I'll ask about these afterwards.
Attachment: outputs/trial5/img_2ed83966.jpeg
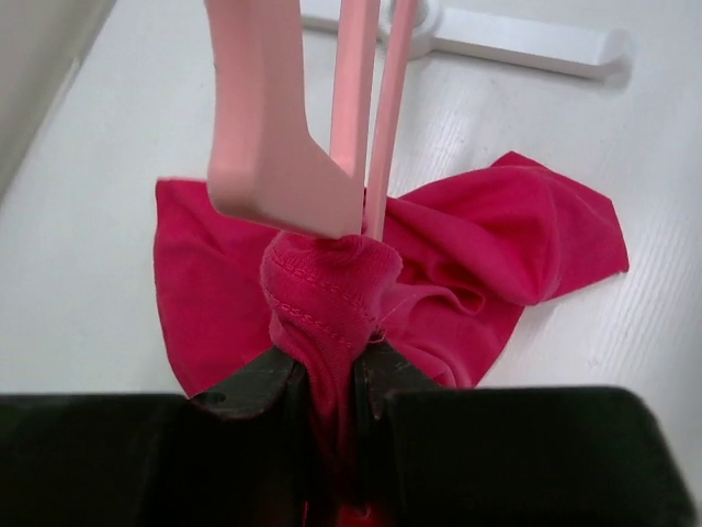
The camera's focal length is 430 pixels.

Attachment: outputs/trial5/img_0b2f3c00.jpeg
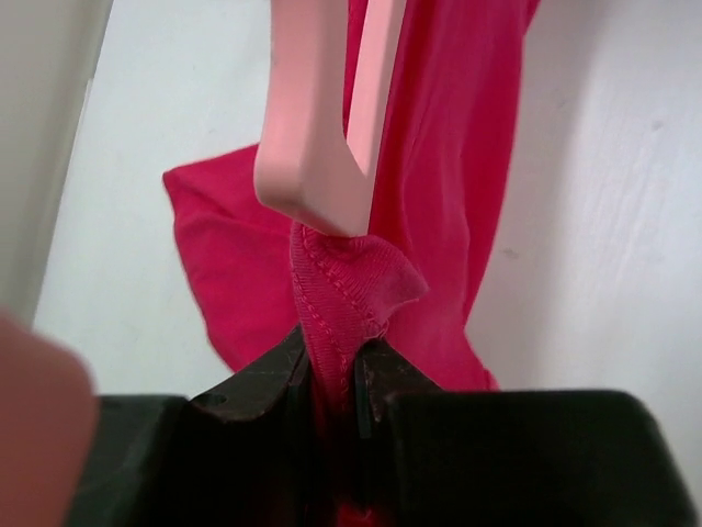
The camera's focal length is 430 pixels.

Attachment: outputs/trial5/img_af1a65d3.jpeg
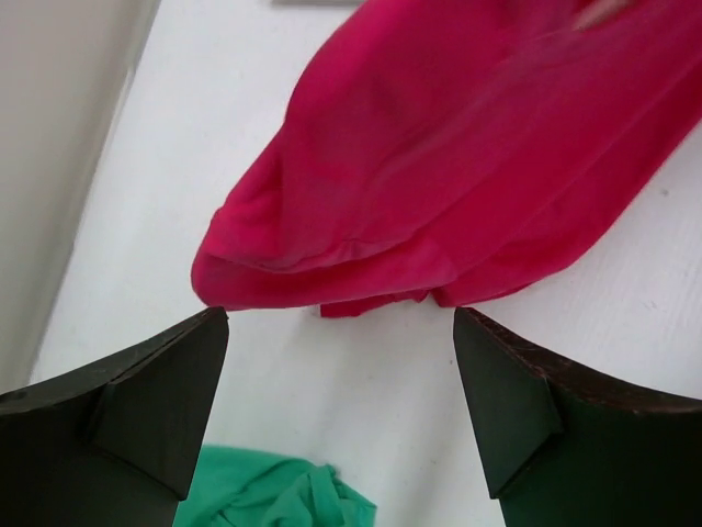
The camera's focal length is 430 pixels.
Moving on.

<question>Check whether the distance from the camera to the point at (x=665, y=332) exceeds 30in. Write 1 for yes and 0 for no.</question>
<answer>0</answer>
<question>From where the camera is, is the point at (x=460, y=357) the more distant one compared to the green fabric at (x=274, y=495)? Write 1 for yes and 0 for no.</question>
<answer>0</answer>
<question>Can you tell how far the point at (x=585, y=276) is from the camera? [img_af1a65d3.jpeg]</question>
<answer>13.0in</answer>
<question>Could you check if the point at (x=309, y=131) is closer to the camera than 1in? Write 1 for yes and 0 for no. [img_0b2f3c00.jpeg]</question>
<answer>0</answer>
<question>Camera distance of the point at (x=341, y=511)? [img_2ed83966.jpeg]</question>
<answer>3.8in</answer>
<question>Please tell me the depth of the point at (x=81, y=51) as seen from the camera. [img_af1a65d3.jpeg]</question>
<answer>19.5in</answer>
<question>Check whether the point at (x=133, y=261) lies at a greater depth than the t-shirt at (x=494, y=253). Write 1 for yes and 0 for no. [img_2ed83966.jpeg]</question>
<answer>1</answer>
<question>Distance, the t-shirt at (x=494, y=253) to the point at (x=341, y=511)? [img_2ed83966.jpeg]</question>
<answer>8.5in</answer>
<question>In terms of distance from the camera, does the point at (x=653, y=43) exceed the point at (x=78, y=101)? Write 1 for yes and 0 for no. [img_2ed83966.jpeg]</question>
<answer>0</answer>
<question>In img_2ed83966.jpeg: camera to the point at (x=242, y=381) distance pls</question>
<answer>3.3in</answer>
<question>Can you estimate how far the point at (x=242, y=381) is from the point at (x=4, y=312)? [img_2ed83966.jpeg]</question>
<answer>19.9in</answer>
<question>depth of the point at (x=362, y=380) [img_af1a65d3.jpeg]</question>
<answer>15.2in</answer>
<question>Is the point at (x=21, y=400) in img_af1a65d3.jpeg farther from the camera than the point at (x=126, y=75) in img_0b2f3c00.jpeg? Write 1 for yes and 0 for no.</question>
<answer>0</answer>
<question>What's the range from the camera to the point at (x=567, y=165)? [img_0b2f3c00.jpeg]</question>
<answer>11.5in</answer>
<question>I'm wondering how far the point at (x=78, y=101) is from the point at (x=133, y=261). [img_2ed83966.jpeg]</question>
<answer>8.2in</answer>
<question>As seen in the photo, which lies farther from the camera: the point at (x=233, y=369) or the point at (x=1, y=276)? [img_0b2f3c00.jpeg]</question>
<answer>the point at (x=1, y=276)</answer>
